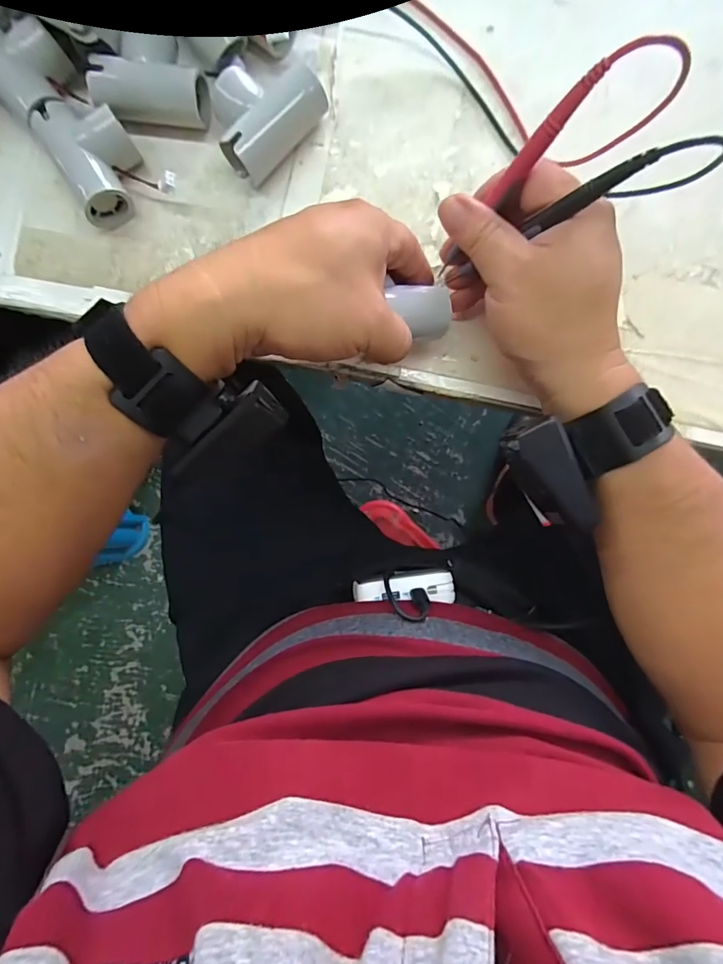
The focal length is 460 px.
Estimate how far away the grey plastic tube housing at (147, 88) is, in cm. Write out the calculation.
Edge pixels: (86, 84), (209, 101)
Physical size ≈ 8.7 cm
Apparent size = sqrt((209 - 86)^2 + (101 - 84)^2) = 124 px
Distance = focal length * physical size / apparent size = 460 * 8.7 / 124 = 32.3 cm
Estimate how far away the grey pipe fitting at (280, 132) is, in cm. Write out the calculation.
Edge pixels: (318, 78), (233, 168)
Physical size ≈ 8.5 cm
Apparent size = sqrt((318 - 233)^2 + (168 - 78)^2) = 124 px
Distance = focal length * physical size / apparent size = 460 * 8.5 / 124 = 31.5 cm
